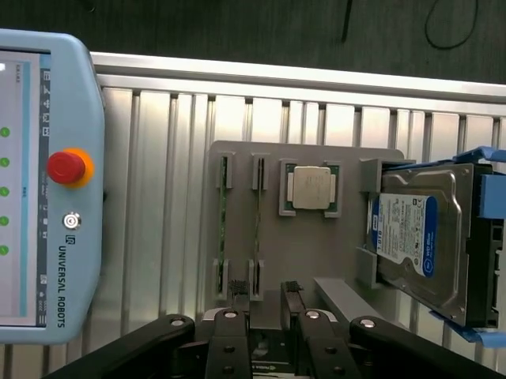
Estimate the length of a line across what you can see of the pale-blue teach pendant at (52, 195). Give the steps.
Actual size ≈ 29.3 cm
Edge pixels: (52, 33), (52, 344)
Apparent size = 344 - 33 = 311 px
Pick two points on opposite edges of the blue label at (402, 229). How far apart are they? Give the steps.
Actual size ≈ 5.6 cm
Edge pixels: (401, 261), (404, 195)
Apparent size = √((404 - 401)² + (261 - 195)²) = 66 px
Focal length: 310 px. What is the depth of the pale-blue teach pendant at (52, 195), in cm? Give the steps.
Depth = focal length · actual size / apparent size = 310 · 29.3 / 311 = 29.2 cm
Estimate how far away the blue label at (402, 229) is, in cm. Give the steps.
Depth = focal length · actual size / apparent size = 310 · 5.6 / 66 = 26.3 cm
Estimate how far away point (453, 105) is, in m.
0.345
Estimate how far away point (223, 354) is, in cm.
8.2
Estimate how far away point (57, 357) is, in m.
0.331
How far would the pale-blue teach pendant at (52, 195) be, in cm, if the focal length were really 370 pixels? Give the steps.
Depth = focal length · actual size / apparent size = 370 · 29.3 / 311 = 34.9 cm
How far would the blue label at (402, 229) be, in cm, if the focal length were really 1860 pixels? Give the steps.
Depth = focal length · actual size / apparent size = 1860 · 5.6 / 66 = 157.8 cm
